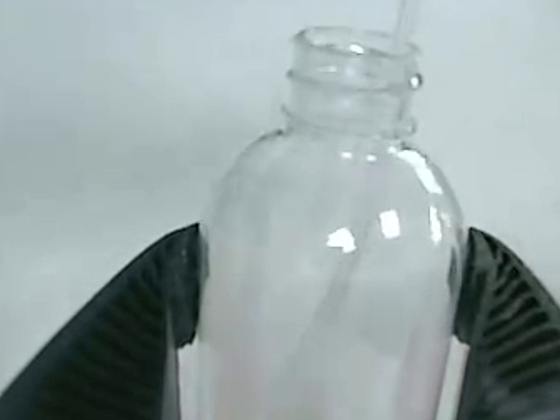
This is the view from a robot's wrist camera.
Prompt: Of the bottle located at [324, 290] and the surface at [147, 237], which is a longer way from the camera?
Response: The surface at [147, 237]

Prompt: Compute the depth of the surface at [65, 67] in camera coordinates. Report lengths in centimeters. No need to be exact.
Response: 40 cm

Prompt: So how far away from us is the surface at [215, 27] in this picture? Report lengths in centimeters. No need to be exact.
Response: 43 cm

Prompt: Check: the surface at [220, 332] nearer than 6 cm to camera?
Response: No

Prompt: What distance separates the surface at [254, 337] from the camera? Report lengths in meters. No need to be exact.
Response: 0.13 m

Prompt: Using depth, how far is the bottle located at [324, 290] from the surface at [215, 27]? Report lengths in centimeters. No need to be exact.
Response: 33 cm

